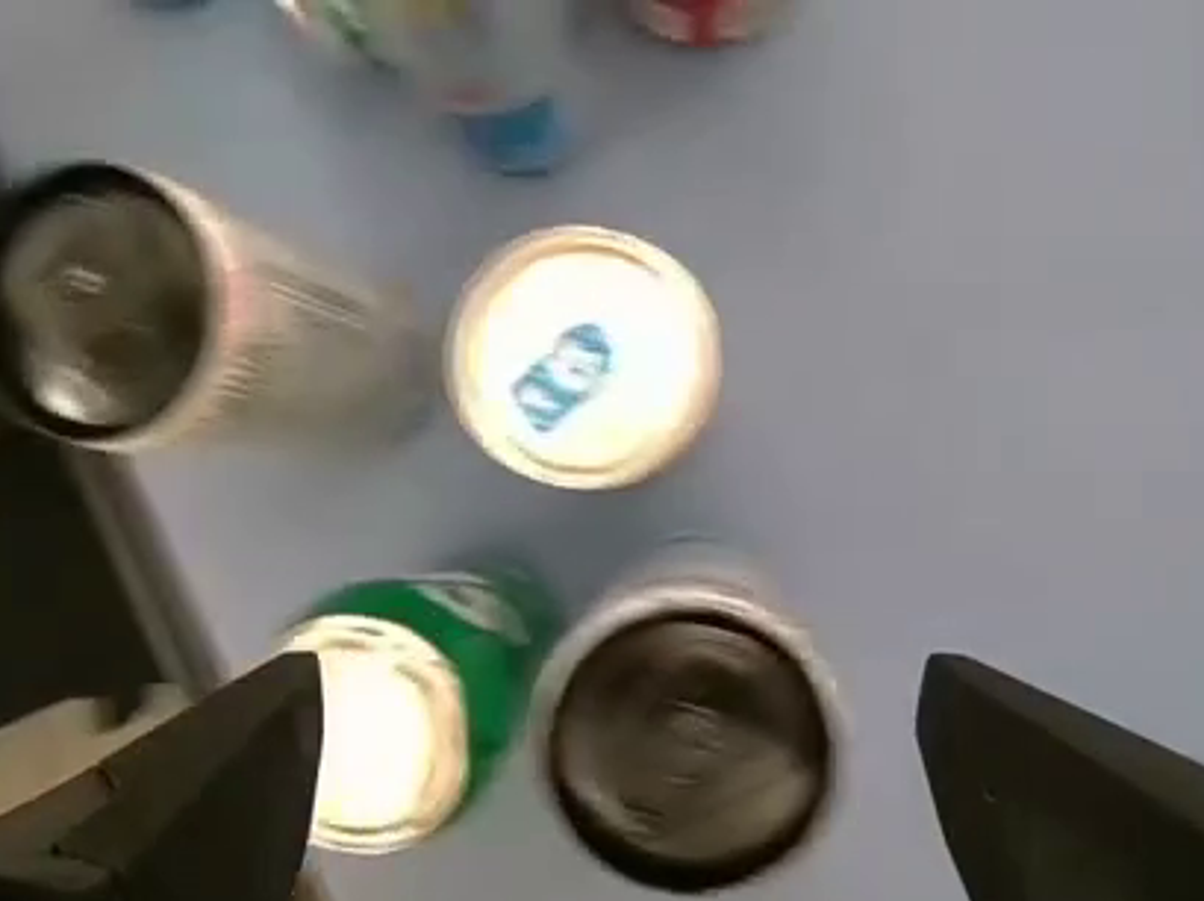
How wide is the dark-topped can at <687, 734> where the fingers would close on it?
Approximately 5.5 cm
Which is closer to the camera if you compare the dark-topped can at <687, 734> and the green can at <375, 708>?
The dark-topped can
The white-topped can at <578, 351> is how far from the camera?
Approximately 19.2 cm
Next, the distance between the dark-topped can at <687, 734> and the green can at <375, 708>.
Approximately 7.3 cm
